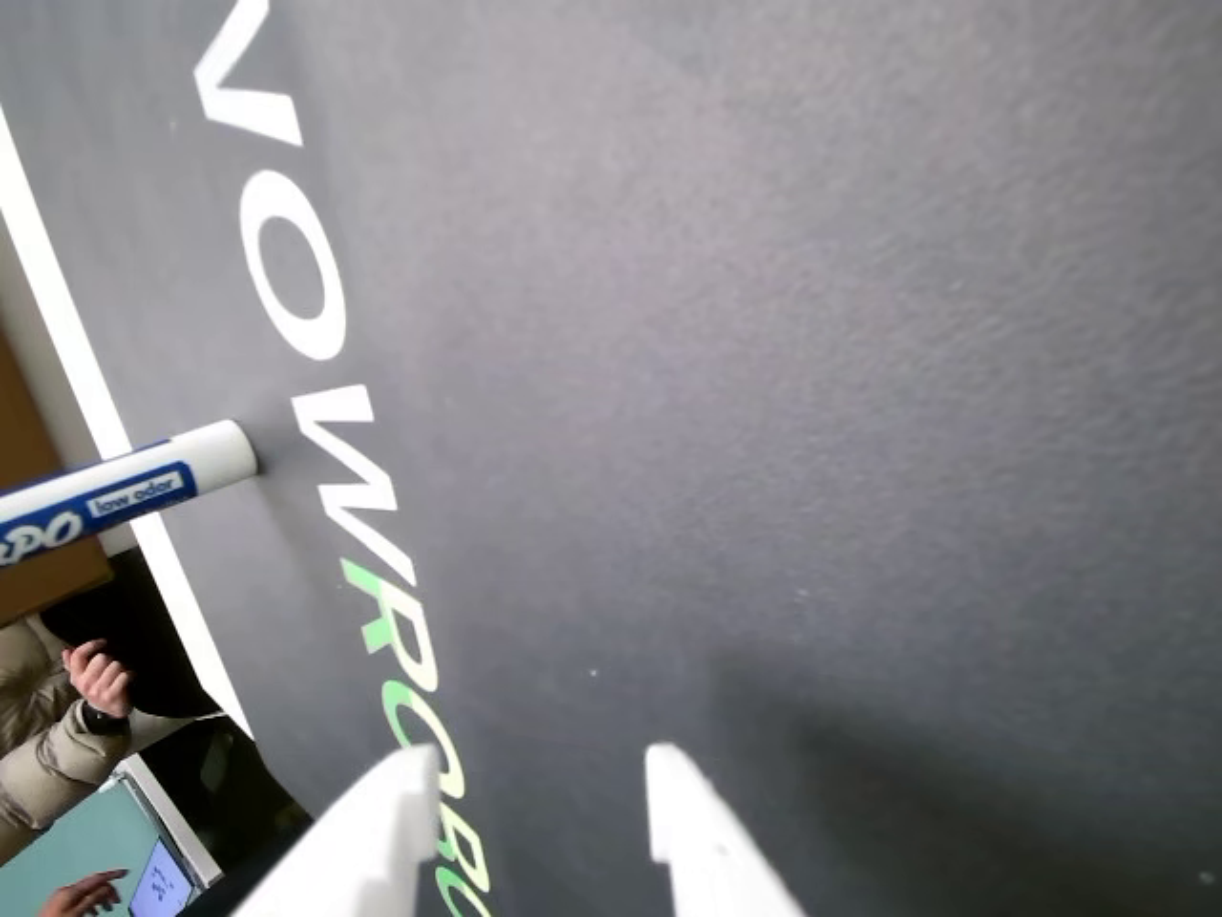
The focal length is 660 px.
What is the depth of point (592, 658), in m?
0.12
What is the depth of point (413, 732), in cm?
20.0
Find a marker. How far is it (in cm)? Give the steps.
Location: (65, 507)
Endpoints: (109, 461), (130, 519)
Span in pixels = sqrt((130 - 109)^2 + (519 - 461)^2) = 62 px
True span: about 1.6 cm
Depth = focal length * true span / span in pixels = 660 * 1.6 / 62 = 17.0 cm
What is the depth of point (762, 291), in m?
0.07
